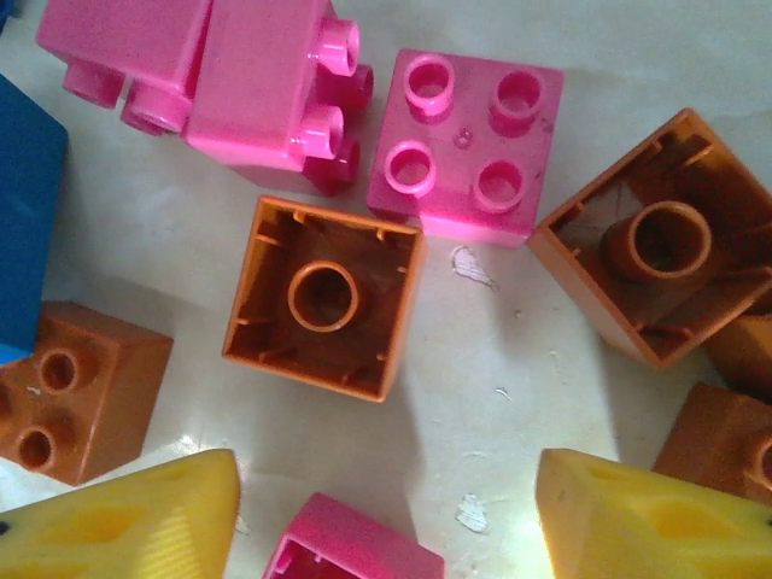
Reading the picture downward from its upper edge, which comes last, the pink brick located at (356, 545) or the blue brick located at (24, 218)?
The pink brick
To carry something from the blue brick located at (24, 218) over to the pink brick located at (356, 545), which direction in the camera image does the arm travel, left or right?
Right
In pixel coordinates with the origin at the top-left and y increasing downward, which has the larger y value: the pink brick located at (356, 545) or the blue brick located at (24, 218)?
The pink brick
Would moving the gripper rightward in the image take it from the pink brick located at (356, 545) toward the blue brick located at (24, 218)?
No
